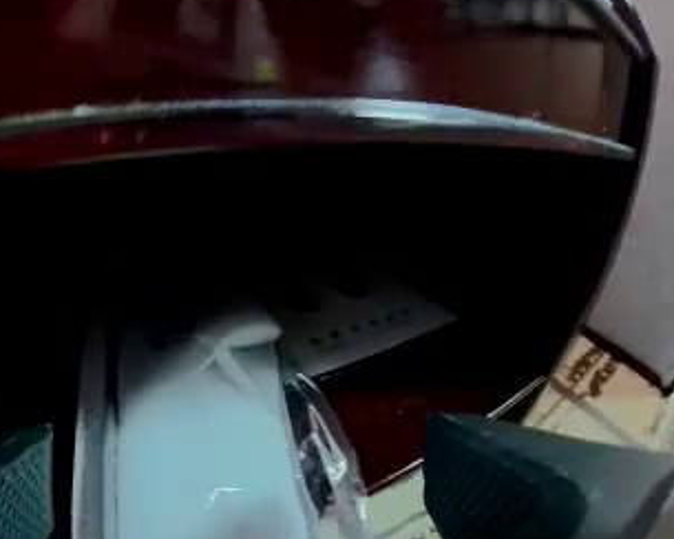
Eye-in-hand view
<question>Need depth of the surface at (321, 297) from the camera.</question>
<answer>~13.0 in</answer>
<question>In terms of distance to the camera, which is greater: the surface at (515, 9) or the dark nightstand at (118, 12)?</question>
<answer>the surface at (515, 9)</answer>
<question>How far is the surface at (392, 323) from where the picture was taken?</question>
<answer>~12.2 in</answer>
<question>Which one is farther, camera-wise: the surface at (456, 400) or the surface at (264, 34)?</question>
<answer>the surface at (456, 400)</answer>
<question>Between the surface at (104, 476) and the surface at (230, 32), which is at greater depth?</question>
<answer>the surface at (104, 476)</answer>
<question>What's the spatial distance between the dark nightstand at (118, 12) and the surface at (392, 323)?</question>
<answer>~11.9 in</answer>
